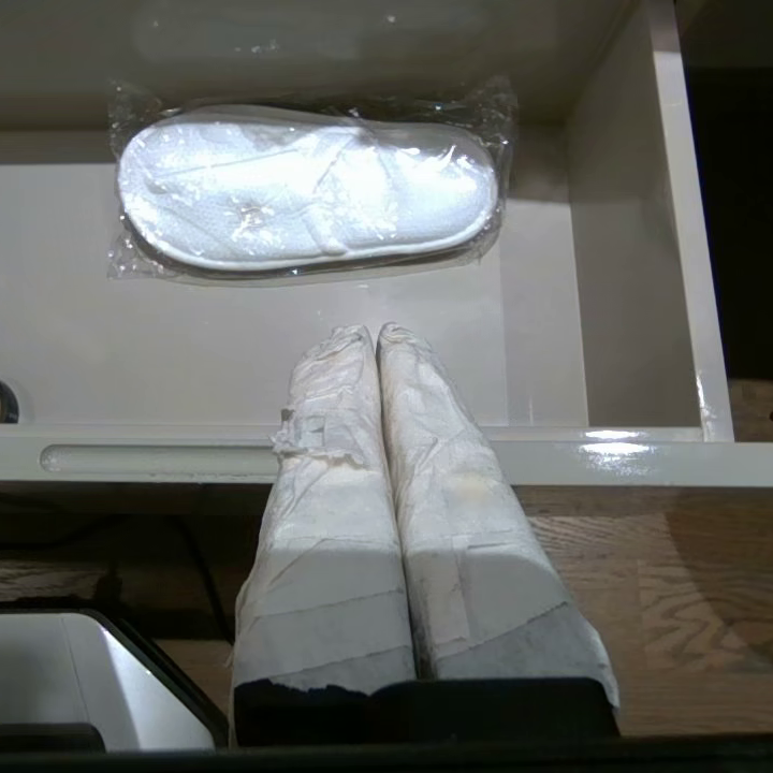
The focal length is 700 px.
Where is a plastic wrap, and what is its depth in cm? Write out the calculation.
Location: (294, 186)
Edges: (118, 184), (508, 176)
Apparent size = sqrt((508 - 118)**2 + (184 - 176)**2) = 390 px
Physical size ~ 28.5 cm
Distance from the camera = focal length * physical size / apparent size = 700 * 28.5 / 390 = 51.2 cm
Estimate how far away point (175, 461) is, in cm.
29.0
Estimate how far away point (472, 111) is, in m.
0.50
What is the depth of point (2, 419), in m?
0.49
